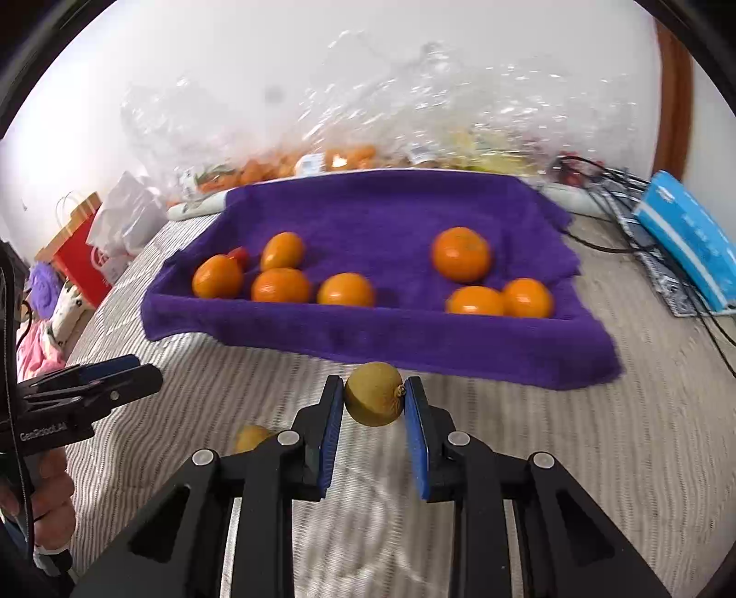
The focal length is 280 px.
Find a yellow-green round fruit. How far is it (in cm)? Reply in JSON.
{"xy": [374, 400], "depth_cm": 10.9}
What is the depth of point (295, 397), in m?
0.165
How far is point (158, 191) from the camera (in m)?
0.460
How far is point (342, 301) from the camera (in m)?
0.172
